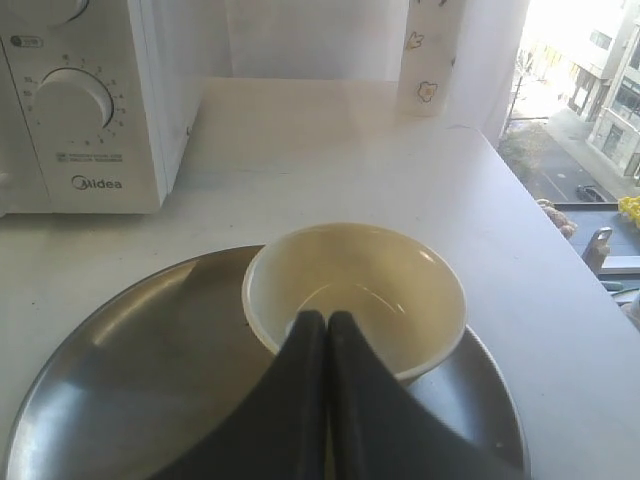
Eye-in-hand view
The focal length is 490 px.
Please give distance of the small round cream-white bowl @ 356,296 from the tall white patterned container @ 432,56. 35.4 centimetres
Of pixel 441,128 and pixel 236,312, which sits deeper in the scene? pixel 441,128
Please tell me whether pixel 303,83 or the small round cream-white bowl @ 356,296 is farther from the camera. pixel 303,83
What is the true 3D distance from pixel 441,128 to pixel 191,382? 42.9 centimetres
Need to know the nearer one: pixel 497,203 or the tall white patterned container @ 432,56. pixel 497,203
